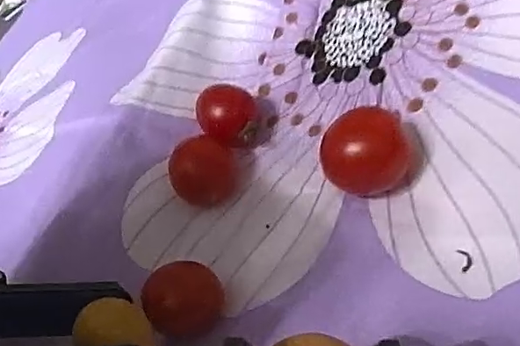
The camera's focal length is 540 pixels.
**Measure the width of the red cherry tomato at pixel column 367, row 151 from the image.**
In reality, the red cherry tomato at pixel column 367, row 151 is 3.0 centimetres wide.

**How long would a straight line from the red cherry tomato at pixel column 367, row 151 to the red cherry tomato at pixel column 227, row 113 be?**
The real-world distance between the red cherry tomato at pixel column 367, row 151 and the red cherry tomato at pixel column 227, row 113 is approximately 7.0 centimetres.

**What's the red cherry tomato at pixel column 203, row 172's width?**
The span of the red cherry tomato at pixel column 203, row 172 from edge to edge is 2.8 centimetres.

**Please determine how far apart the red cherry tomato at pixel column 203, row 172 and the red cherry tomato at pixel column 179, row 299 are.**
Straight-line distance, the red cherry tomato at pixel column 203, row 172 to the red cherry tomato at pixel column 179, row 299: 5.6 centimetres.

